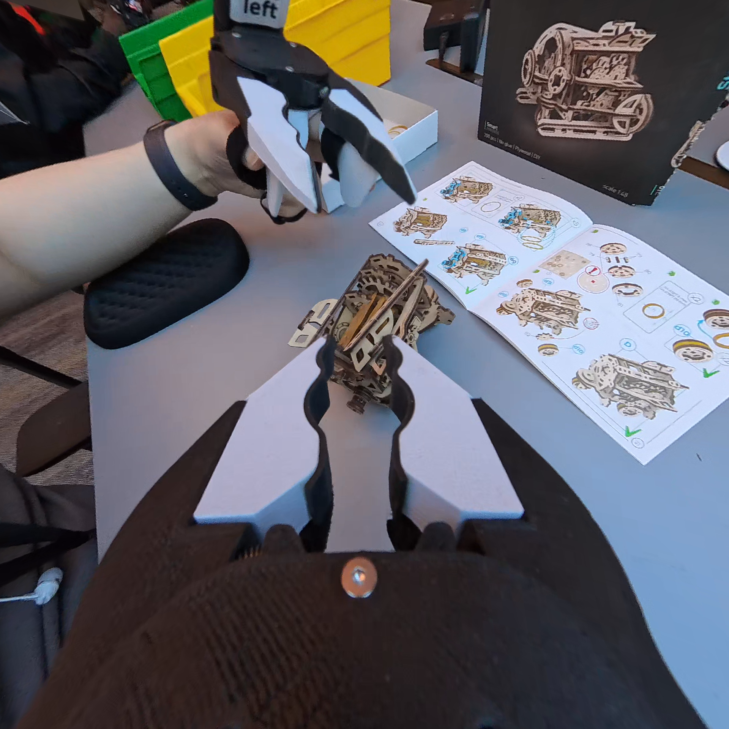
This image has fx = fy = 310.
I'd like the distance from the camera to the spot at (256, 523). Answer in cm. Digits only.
6.3
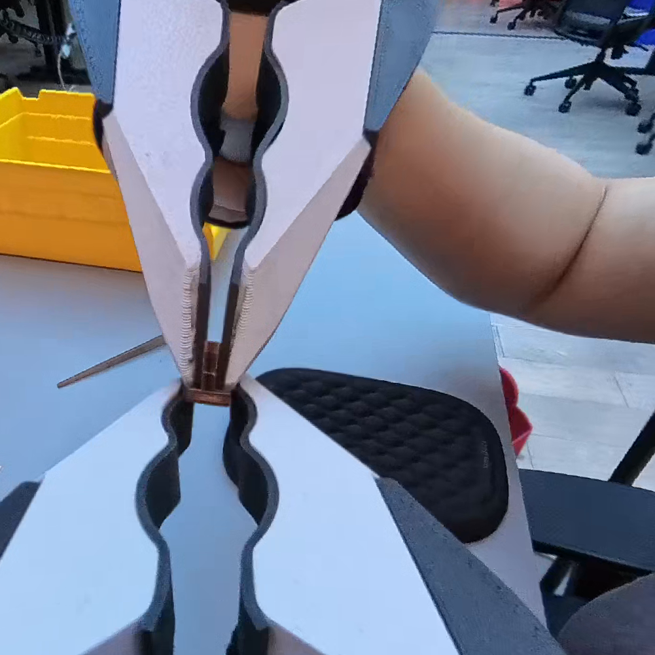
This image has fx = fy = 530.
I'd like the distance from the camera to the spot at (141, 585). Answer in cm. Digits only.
6.6
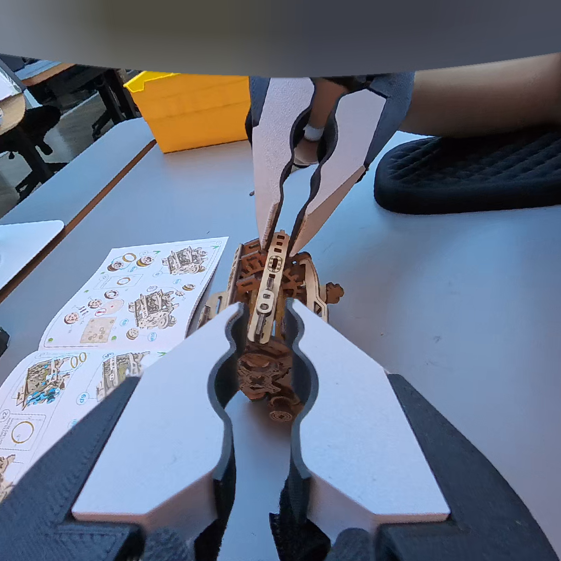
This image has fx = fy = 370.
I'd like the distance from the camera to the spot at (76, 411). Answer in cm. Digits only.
24.2
